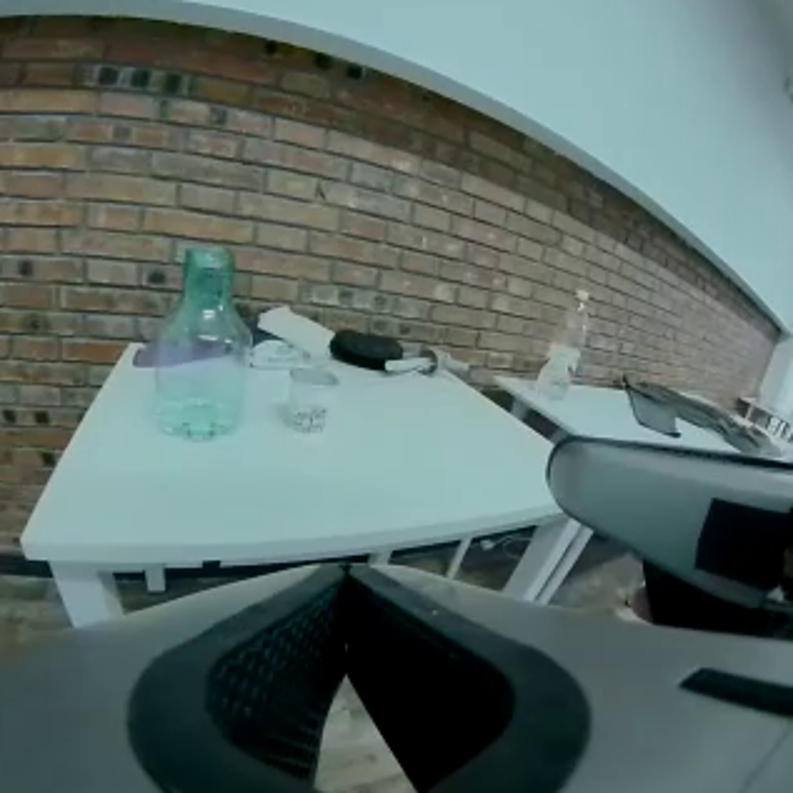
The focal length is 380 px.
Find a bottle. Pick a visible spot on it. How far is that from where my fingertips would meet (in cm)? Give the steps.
Where the fingertips would meet: at (368, 559), depth ≈ 11.0 cm
Bottle: at (201, 348), depth ≈ 43.4 cm
Forward = object depth - fingertip depth = 43.4 - 11.0 = 32.4 cm
Right of the fingertips ≈ -17.6 cm
Down from the fingertips ≈ -9.7 cm
Straight-line distance = √(forward² + right² + down²) = √(32.4² + (-17.6)² + (-9.7)²) = 38.1 cm
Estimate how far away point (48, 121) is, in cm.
54.8
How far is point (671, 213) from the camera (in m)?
0.980
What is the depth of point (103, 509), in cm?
32.9
